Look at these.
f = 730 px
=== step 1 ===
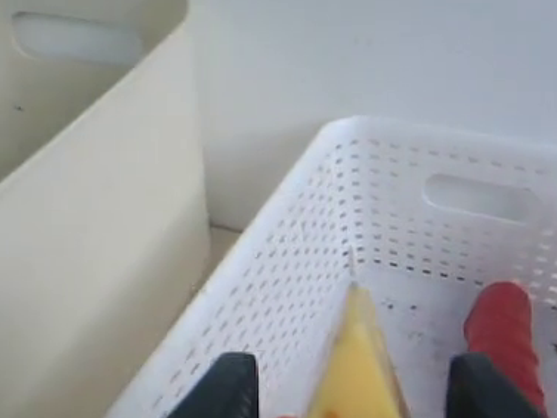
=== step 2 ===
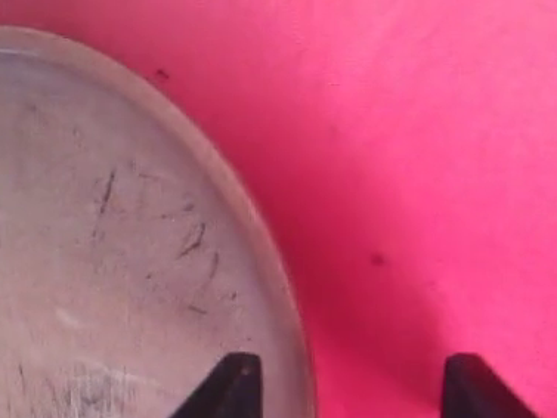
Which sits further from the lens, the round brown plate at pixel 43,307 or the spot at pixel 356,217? the round brown plate at pixel 43,307
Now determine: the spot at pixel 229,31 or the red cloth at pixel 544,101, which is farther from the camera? the spot at pixel 229,31
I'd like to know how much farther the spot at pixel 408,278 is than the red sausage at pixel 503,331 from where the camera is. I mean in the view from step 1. about 66 mm
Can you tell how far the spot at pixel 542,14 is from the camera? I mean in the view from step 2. about 116 mm
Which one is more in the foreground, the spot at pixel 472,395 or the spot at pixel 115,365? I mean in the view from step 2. the spot at pixel 472,395
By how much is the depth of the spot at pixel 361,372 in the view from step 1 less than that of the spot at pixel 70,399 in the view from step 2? 67 mm
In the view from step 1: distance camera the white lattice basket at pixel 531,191 about 309 mm
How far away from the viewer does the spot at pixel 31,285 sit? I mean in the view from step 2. about 167 mm
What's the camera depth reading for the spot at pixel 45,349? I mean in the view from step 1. about 253 mm
